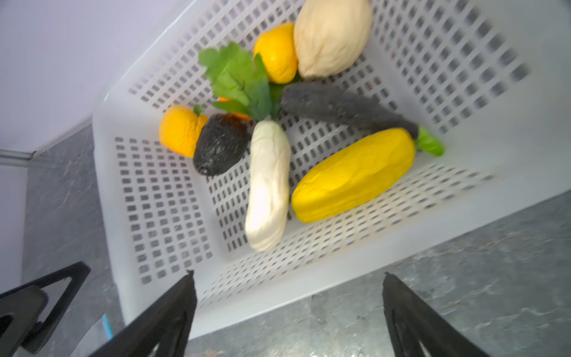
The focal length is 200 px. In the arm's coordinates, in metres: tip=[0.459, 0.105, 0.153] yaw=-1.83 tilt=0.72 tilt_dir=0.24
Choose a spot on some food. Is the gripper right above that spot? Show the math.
Food: pixel (361, 171)
Spot straight below the gripper: (312, 260)
Gap right in the picture ~ 0.033 m
Gap up in the picture ~ 0.060 m
Picture right, in the arm's axes = (cos(yaw), sin(yaw)) = (cos(-1.83), sin(-1.83)) = (-0.256, -0.967)
Picture up, in the arm's axes = (-sin(yaw), cos(yaw)) = (0.967, -0.256)
Move = gap right * picture right + gap up * picture up = 0.033 * (-0.256, -0.967) + 0.060 * (0.967, -0.256) = (0.050, -0.047) m
Goal = tip + move = (0.459, 0.105) + (0.050, -0.047) = (0.509, 0.058) m
Distance to move = sqrt(0.050**2 + (-0.047)**2) = 0.069 m
Lined up (within 0.02 m)? 0.069 >= 0.02, so no
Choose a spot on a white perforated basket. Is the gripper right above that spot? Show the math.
White perforated basket: pixel (462, 63)
Spot straight below the gripper: (312, 260)
Gap right in the picture ~ 0.103 m
Gap up in the picture ~ 0.123 m
Picture right, in the arm's axes = (cos(yaw), sin(yaw)) = (cos(-1.83), sin(-1.83)) = (-0.256, -0.967)
Picture up, in the arm's axes = (-sin(yaw), cos(yaw)) = (0.967, -0.256)
Move = gap right * picture right + gap up * picture up = 0.103 * (-0.256, -0.967) + 0.123 * (0.967, -0.256) = (0.093, -0.131) m
Goal = tip + move = (0.459, 0.105) + (0.093, -0.131) = (0.552, -0.026) m
Distance to move = sqrt(0.093**2 + (-0.131)**2) = 0.161 m
Lined up (within 0.02 m)? 0.161 >= 0.02, so no
